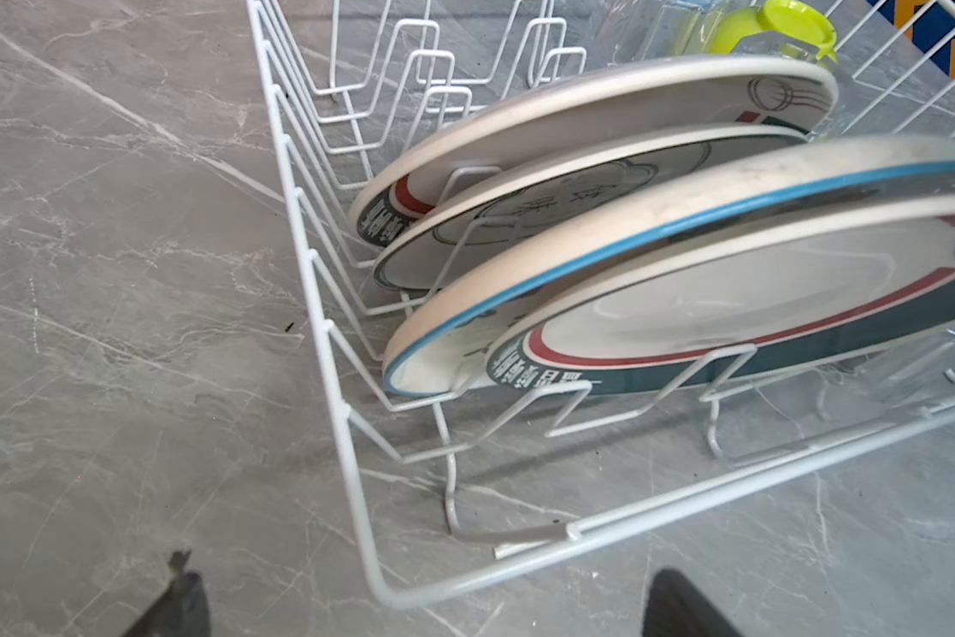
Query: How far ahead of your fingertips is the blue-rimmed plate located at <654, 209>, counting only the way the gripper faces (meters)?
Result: I'd say 0.085 m.
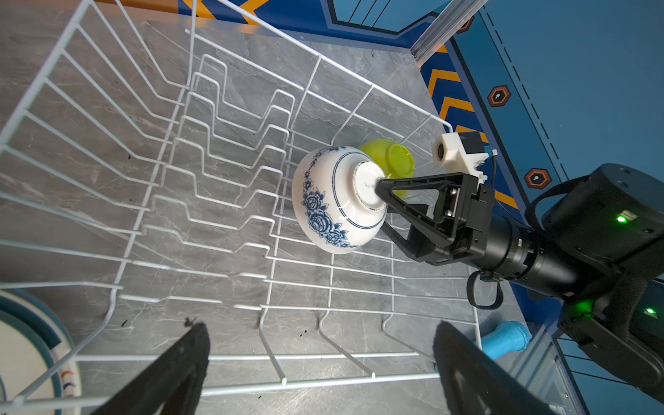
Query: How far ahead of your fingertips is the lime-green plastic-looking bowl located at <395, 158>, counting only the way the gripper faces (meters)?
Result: I'd say 0.277 m.
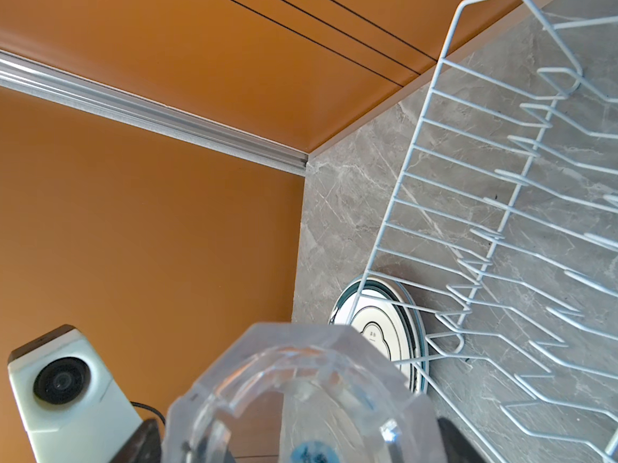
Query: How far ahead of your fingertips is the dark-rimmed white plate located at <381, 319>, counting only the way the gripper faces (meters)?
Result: I'd say 0.306 m.
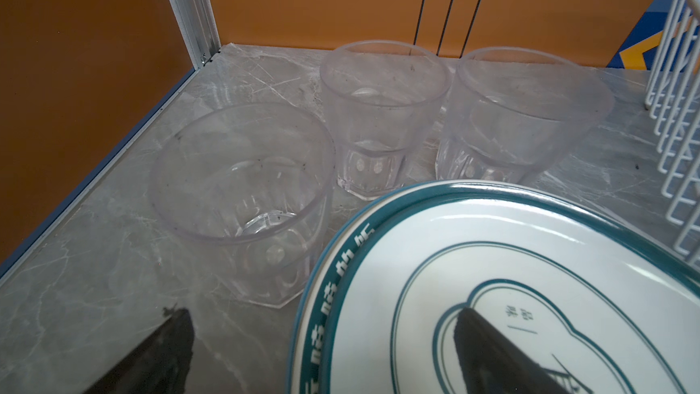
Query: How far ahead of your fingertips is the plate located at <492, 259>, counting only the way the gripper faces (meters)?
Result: I'd say 0.049 m.
